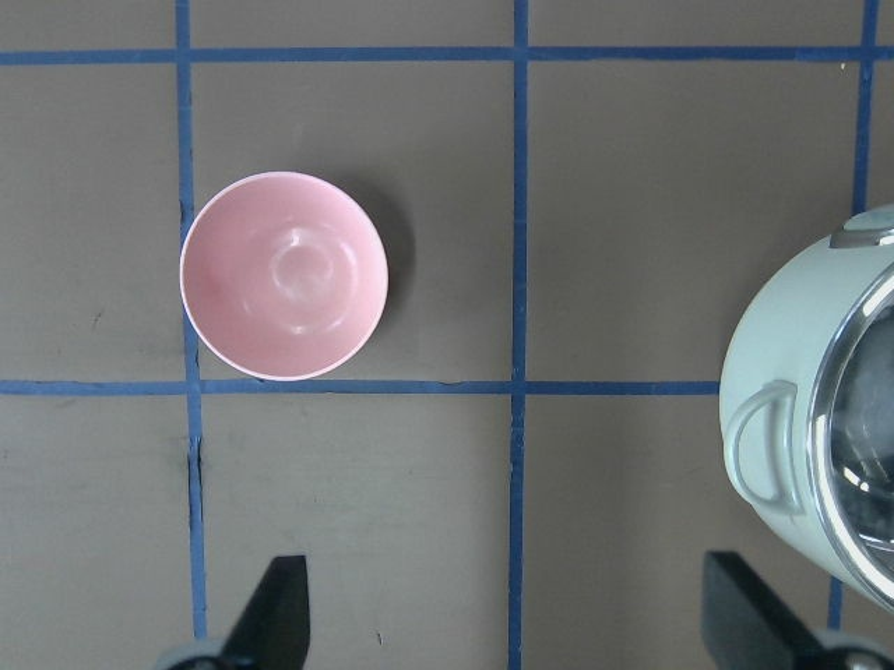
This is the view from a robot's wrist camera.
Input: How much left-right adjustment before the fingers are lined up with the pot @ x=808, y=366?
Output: right by 178 mm
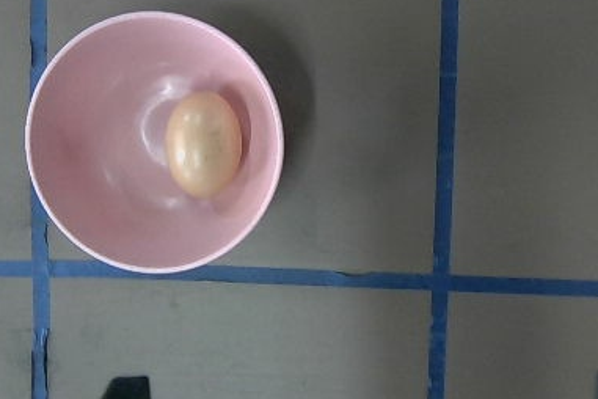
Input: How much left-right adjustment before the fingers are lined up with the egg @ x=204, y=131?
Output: left by 71 mm
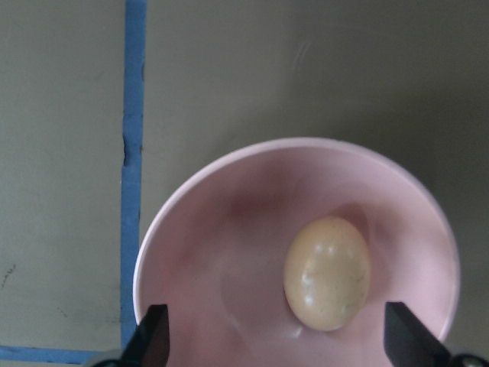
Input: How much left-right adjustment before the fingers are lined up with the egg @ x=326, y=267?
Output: right by 26 mm
